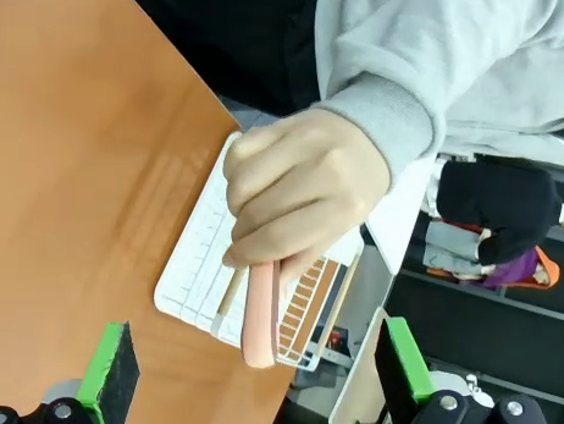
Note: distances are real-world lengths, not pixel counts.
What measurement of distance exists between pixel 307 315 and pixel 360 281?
3.11 m

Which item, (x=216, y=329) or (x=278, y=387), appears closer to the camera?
(x=216, y=329)

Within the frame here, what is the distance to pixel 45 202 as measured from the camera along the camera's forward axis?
1.483ft

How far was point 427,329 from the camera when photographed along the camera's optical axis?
474.4 cm

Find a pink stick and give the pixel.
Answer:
(259, 318)

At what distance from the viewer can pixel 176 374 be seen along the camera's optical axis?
72.2cm

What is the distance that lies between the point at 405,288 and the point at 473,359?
3.816ft

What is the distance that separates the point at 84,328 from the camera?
536 millimetres

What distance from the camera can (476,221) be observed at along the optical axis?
231.2 cm

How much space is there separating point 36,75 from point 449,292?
502.6 cm

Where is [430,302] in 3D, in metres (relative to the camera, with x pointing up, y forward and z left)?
(-1.035, 4.849, -1.717)

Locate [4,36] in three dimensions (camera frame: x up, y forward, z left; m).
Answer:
(0.178, 0.359, 0.277)

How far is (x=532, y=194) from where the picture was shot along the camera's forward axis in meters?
2.13

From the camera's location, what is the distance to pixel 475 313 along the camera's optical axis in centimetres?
457.0

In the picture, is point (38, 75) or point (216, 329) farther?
point (216, 329)

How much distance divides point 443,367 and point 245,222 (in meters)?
4.89

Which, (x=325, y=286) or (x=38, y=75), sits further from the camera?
(x=325, y=286)

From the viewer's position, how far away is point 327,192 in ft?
0.94
